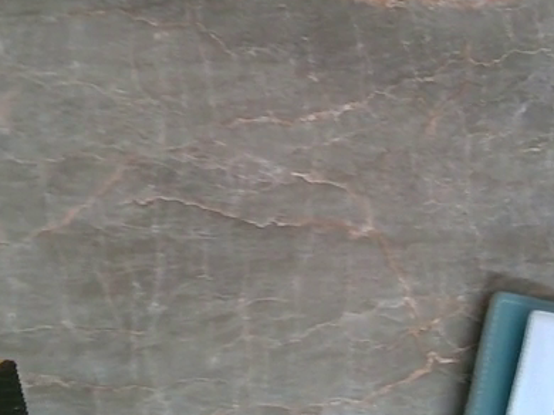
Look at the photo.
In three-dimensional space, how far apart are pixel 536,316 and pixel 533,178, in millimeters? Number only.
62
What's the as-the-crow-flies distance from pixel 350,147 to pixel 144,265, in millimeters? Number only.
99
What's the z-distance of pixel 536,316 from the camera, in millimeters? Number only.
247
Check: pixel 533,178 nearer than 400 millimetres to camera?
yes
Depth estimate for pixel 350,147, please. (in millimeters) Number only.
239
